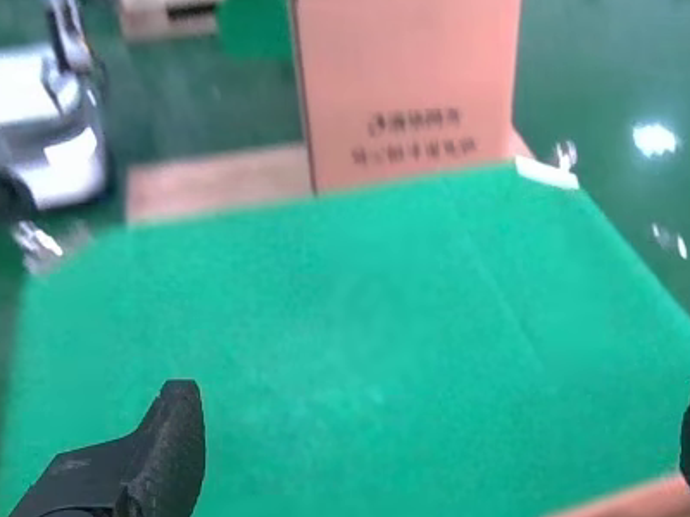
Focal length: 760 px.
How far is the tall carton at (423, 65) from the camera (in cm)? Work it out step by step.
Physical size ≈ 38.3 cm
Edge pixels: (297, 68), (514, 64)
Apparent size = √((514 - 297)² + (68 - 64)²) = 217 px
Distance = focal length × physical size / apparent size = 760 × 38.3 / 217 = 134.1 cm
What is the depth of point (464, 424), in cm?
59.5
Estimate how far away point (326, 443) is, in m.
0.584
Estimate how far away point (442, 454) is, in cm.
57.6
